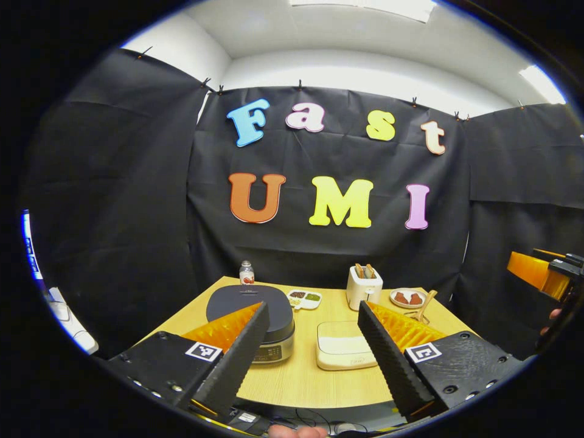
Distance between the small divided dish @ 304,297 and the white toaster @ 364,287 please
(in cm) 28.8 centimetres.
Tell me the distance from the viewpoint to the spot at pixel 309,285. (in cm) 104.5 centimetres.
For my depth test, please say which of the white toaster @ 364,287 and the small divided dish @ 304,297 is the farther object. The small divided dish.
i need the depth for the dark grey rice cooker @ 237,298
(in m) 0.448 metres.
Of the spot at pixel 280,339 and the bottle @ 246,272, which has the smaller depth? The spot at pixel 280,339.
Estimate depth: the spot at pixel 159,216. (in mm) 848 millimetres.
